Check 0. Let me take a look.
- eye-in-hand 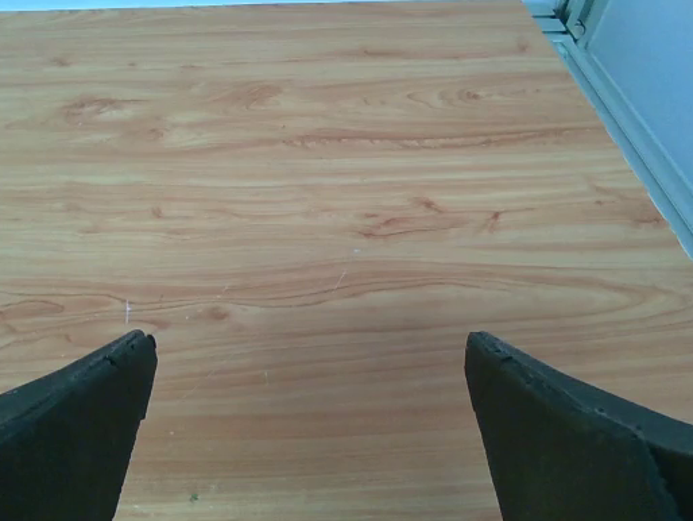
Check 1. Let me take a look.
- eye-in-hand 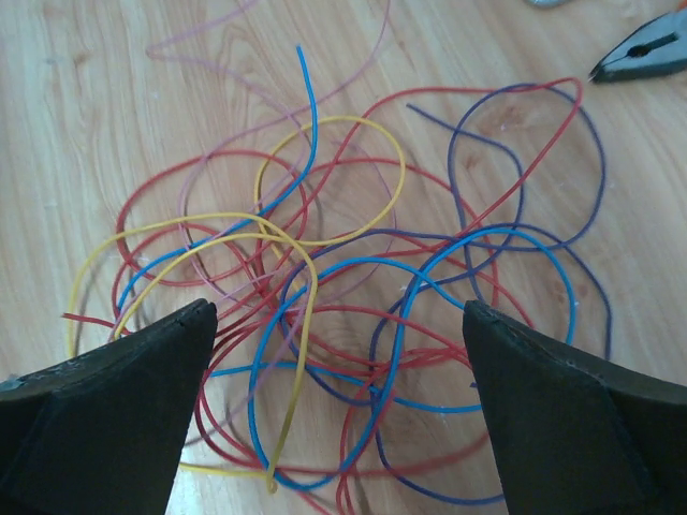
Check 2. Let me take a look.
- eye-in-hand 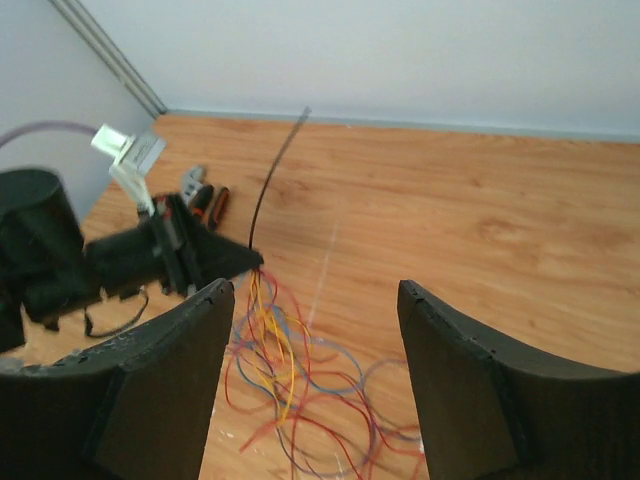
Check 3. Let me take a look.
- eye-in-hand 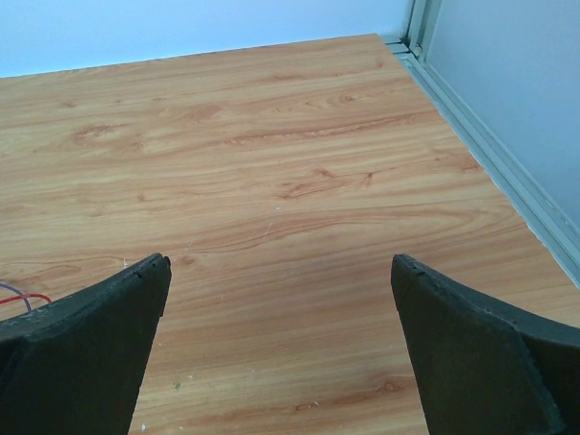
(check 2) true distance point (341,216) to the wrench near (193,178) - 30.3 cm
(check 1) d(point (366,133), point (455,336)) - 10.6 cm
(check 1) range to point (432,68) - 21.8 cm
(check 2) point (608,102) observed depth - 46.9 cm
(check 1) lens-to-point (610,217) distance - 19.8 cm
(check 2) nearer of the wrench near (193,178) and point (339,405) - point (339,405)
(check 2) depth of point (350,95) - 63.9 cm
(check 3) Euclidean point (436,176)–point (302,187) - 11.9 cm
